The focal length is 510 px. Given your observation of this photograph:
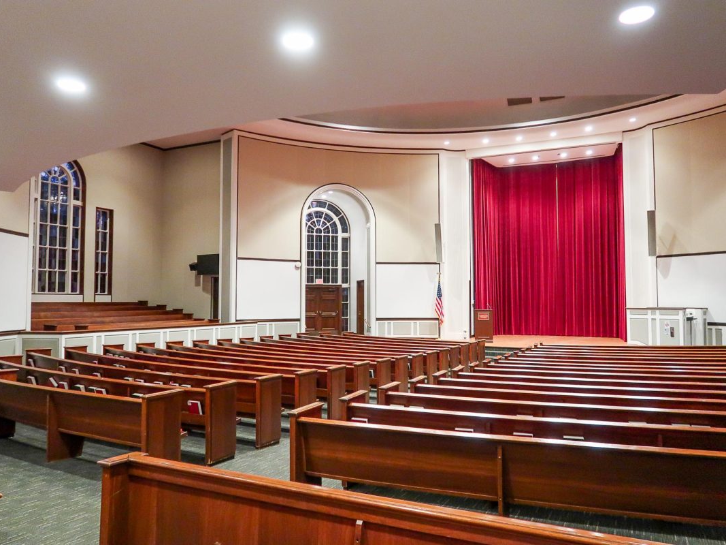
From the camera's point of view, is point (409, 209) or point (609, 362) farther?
point (409, 209)

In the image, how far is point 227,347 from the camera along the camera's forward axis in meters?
7.97

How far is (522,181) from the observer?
14914 millimetres

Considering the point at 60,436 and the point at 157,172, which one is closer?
the point at 60,436

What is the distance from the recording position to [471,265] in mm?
13830

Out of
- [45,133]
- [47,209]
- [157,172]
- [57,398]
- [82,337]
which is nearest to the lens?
[57,398]

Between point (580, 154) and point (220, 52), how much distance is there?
1232 cm

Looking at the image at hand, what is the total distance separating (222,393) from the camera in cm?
378

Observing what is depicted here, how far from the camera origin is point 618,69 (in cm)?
409

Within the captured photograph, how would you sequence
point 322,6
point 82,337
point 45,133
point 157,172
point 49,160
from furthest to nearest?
1. point 157,172
2. point 82,337
3. point 49,160
4. point 45,133
5. point 322,6

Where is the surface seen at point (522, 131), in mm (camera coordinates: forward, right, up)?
(12576, 3960, 3494)

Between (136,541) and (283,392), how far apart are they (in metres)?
2.98

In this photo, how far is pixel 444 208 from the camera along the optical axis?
13695 millimetres

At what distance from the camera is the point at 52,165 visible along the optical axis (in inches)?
250

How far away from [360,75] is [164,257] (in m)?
10.8

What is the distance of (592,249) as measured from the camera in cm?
1398

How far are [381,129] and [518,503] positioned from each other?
11.4 meters

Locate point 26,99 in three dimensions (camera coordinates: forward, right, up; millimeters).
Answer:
(4272, -2854, 1462)

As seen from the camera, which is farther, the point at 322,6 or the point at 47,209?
the point at 47,209

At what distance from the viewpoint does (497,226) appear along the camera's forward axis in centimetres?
1491

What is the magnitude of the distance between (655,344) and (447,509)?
11.1m

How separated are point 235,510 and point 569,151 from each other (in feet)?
44.4

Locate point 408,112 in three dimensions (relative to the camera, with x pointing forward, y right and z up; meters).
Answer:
(13.22, 1.19, 4.19)
